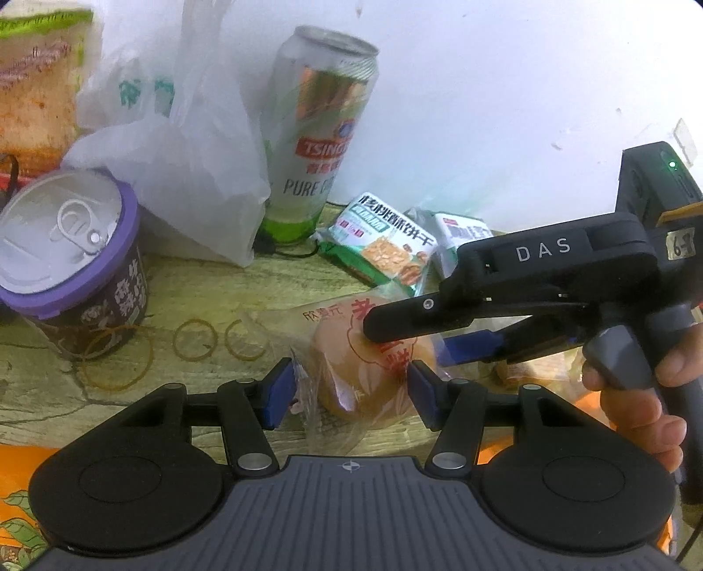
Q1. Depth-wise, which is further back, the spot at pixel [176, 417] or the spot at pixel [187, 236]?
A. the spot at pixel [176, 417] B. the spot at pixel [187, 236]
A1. B.

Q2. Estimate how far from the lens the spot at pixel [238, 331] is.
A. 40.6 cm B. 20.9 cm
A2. B.

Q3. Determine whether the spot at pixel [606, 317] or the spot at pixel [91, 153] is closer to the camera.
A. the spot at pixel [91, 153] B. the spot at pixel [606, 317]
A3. B.

